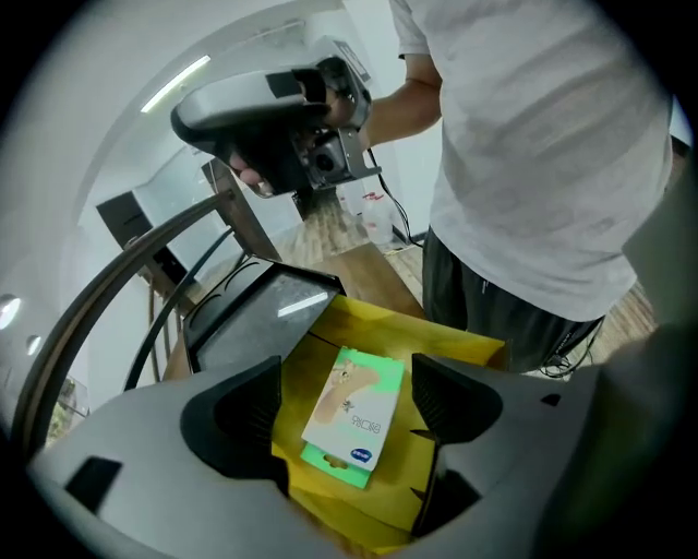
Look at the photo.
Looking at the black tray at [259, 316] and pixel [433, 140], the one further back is pixel [433, 140].
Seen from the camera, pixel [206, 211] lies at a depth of 65.2 centimeters.
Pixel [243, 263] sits 28.5 centimeters from the camera.
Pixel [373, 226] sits 162.1 centimeters from the camera.
